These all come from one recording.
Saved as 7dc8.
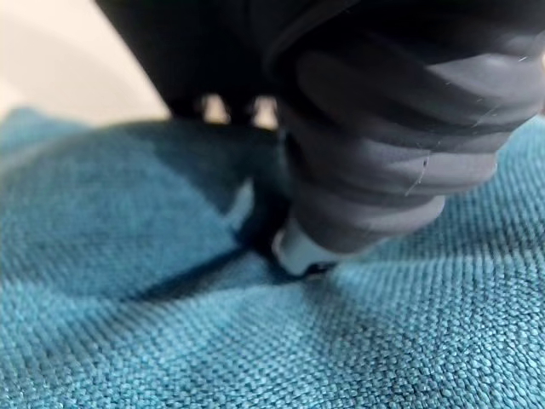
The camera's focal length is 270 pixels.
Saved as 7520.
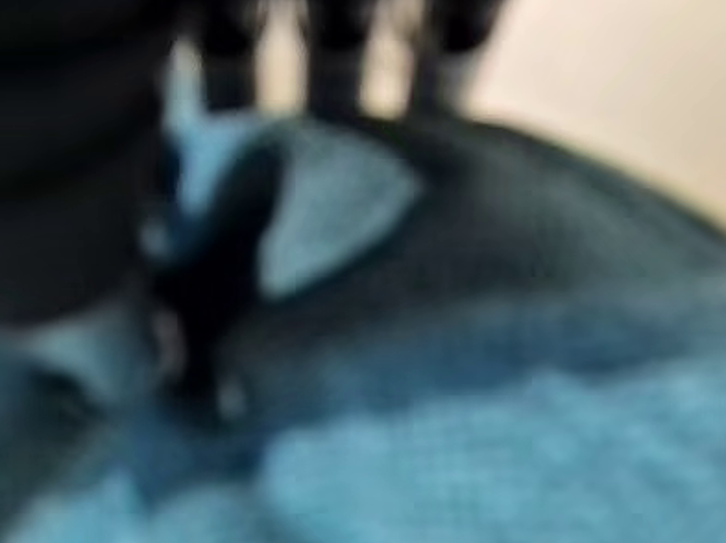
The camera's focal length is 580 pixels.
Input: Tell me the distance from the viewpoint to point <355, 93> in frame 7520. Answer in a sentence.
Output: It's about 11.1 centimeters away.
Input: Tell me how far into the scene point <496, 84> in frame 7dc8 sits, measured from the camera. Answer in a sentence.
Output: I'd say 6.5 centimeters.
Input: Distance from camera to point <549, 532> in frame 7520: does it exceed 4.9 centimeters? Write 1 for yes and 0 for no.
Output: 1
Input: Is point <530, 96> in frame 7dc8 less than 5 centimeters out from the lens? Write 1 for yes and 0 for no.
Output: 0
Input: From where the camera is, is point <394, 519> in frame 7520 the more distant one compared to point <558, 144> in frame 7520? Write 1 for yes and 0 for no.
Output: 0
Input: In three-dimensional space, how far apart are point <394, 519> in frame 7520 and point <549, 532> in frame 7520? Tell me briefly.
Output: 1.8 centimeters or so.
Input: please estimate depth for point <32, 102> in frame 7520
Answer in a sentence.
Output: The camera is 5.3 centimeters from point <32, 102> in frame 7520.
